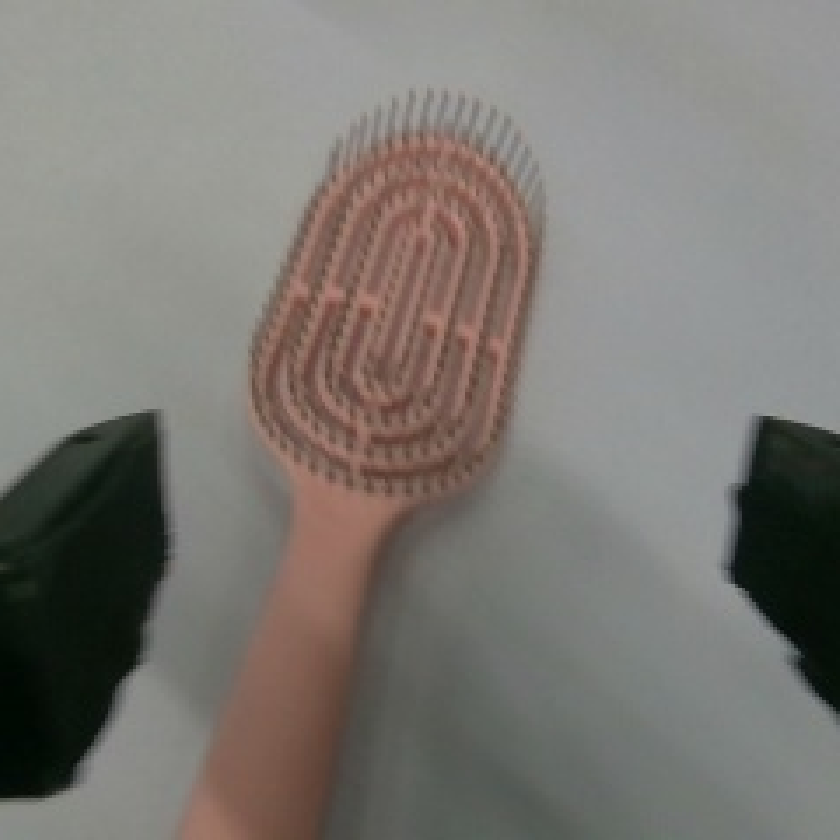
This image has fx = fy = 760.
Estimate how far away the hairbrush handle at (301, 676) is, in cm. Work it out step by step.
Real size ≈ 2.5 cm
Opposite edges: (245, 658), (348, 692)
Size in pixels = √((348 − 245)² + (692 − 658)²) = 108 px
Distance from the camera = focal length × real size / size in pixels = 760 × 2.5 / 108 = 17.6 cm
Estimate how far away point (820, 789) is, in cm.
18.5
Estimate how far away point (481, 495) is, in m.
0.21
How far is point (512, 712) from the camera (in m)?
0.18
